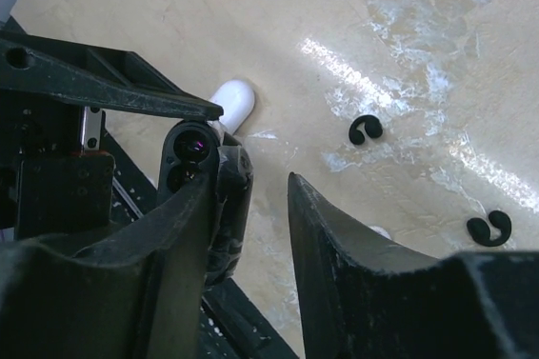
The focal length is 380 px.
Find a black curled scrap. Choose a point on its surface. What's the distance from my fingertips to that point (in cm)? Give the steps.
Where the fingertips would meet: pixel (248, 181), depth ~ 14.9 cm
Black curled scrap: pixel (478, 229), depth ~ 25.2 cm
Forward = object depth - fingertip depth = 25.2 - 14.9 = 10.3 cm
Right of the fingertips ~ 15.5 cm
Down from the fingertips ~ 4.6 cm
Straight-line distance = sqrt(forward**2 + right**2 + down**2) = sqrt(10.3**2 + 15.5**2 + 4.6**2) = 19.2 cm
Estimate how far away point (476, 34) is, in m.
0.282
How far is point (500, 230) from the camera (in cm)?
25.3
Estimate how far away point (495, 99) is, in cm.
26.9
